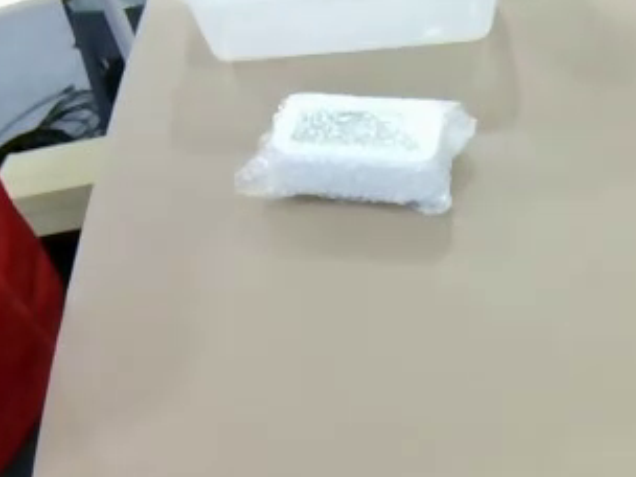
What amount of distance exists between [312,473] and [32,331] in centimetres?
39.2

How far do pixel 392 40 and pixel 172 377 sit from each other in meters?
0.41

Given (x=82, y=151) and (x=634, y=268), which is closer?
(x=634, y=268)

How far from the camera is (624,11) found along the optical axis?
2.526 feet

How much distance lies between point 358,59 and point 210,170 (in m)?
0.20

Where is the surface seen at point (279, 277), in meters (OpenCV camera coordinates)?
(-0.031, 0.031, 0.607)

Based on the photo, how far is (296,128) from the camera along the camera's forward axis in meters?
0.63

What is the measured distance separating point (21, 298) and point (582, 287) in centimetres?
54.2

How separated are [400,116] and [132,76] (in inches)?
13.16

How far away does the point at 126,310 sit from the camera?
2.001 feet

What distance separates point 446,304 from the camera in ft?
1.87

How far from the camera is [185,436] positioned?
0.53m

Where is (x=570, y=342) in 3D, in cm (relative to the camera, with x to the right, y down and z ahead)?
(18.5, 7.4, 53.3)

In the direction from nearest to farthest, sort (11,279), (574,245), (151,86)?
(574,245)
(11,279)
(151,86)

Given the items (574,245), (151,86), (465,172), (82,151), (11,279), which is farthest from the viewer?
(82,151)

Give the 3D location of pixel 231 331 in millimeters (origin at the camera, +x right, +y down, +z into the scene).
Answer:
(-67, 71, 581)

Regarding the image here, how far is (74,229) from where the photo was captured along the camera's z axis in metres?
1.76

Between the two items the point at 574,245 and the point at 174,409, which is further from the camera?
the point at 574,245

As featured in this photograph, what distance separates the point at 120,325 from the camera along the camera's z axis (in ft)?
1.97

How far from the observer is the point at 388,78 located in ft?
2.43

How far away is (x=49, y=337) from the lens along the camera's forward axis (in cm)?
78.9

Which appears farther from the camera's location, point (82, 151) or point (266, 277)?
point (82, 151)

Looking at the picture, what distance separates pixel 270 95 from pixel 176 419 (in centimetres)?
34.8
